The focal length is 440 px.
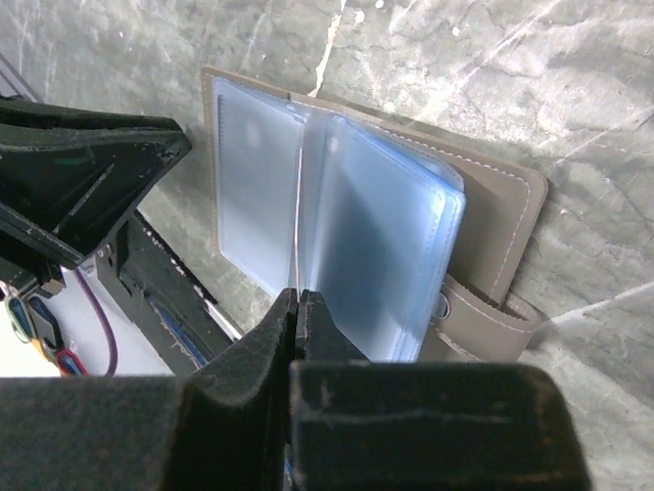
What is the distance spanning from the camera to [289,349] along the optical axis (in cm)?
9.8

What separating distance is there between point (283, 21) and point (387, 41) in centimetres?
5.0

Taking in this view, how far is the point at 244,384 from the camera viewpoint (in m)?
0.072

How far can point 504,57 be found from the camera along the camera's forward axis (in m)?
0.124

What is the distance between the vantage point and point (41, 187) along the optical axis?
0.197m

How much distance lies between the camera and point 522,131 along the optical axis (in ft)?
0.420

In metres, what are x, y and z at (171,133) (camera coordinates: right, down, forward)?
(-0.080, -0.057, 0.224)

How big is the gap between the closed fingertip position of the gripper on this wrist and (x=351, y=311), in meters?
0.030

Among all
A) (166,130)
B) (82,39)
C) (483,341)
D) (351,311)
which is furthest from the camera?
(82,39)

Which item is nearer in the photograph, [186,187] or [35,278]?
[35,278]

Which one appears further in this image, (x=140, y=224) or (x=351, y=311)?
(x=140, y=224)

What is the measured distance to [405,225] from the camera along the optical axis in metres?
0.139

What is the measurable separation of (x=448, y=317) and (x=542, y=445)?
11.7cm

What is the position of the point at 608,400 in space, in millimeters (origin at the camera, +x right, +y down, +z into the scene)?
(88, 48, 138)

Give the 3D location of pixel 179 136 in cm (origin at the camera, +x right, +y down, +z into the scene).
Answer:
(-7.6, -5.6, 22.7)

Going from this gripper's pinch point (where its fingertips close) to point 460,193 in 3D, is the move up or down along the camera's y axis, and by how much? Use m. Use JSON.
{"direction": "up", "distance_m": 0.032}

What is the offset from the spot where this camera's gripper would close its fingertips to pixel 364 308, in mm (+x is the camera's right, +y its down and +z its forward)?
(22, 5, 16)

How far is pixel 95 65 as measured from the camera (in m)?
0.291

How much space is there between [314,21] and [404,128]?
54 mm

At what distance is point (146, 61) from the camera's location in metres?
0.248

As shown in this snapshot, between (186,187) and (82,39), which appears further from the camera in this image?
(82,39)

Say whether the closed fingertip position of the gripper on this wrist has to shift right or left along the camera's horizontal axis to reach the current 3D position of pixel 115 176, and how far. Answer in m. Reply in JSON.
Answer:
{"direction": "left", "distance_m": 0.096}

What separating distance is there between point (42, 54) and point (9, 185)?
0.221m

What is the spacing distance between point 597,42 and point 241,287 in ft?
0.678

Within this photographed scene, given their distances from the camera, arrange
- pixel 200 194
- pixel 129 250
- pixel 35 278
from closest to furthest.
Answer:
pixel 35 278
pixel 200 194
pixel 129 250

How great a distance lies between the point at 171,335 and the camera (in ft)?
1.135

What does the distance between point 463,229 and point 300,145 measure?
0.227ft
